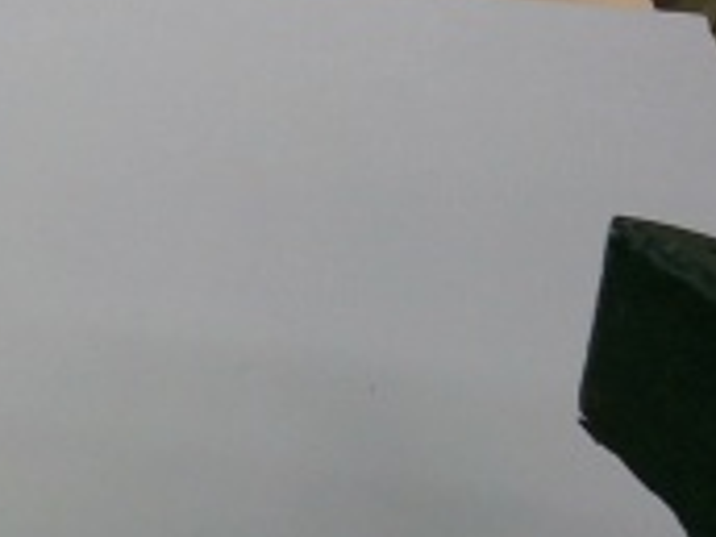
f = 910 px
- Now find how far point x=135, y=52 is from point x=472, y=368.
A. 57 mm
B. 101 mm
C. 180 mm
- C. 180 mm
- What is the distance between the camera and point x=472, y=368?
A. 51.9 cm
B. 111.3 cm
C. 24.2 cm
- C. 24.2 cm
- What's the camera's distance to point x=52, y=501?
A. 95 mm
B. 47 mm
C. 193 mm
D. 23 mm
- C. 193 mm
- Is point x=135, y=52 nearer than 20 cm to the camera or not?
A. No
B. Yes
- A. No
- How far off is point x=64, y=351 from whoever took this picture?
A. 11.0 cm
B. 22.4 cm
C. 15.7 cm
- B. 22.4 cm
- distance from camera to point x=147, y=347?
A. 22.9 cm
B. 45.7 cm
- A. 22.9 cm
